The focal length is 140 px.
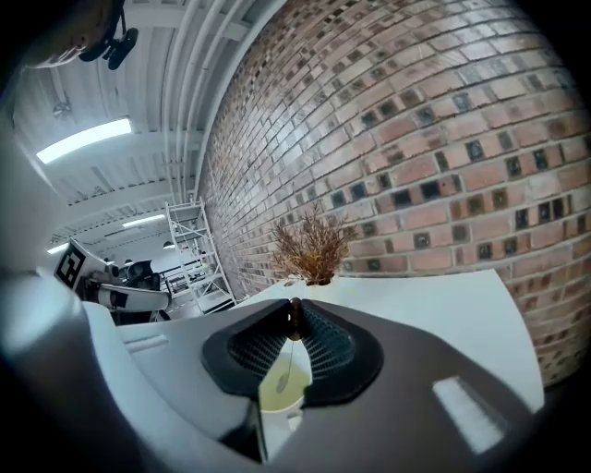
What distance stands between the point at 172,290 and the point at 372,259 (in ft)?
17.809

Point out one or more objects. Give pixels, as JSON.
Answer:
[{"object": "thin spoon", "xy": [295, 319]}, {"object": "cup", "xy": [276, 391]}]

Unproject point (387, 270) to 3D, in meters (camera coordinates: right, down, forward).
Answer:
(0.286, 0.117, 0.383)

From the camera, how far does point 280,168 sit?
0.609 meters

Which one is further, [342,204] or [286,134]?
[286,134]

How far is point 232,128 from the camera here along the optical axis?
0.866 meters

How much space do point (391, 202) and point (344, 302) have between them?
305mm

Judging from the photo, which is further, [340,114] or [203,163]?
[203,163]

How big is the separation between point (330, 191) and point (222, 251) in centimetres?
192.5

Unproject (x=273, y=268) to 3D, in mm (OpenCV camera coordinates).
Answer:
(-142, 230, 881)

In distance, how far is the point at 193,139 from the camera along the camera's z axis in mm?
1611

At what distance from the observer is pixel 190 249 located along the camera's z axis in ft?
6.882

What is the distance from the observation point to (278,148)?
0.585 metres

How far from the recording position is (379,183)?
13.55 inches

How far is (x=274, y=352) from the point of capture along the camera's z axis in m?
0.080

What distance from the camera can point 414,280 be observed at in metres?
0.312

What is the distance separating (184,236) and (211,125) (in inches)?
66.05

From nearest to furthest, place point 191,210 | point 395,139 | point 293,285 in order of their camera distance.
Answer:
point 395,139, point 293,285, point 191,210
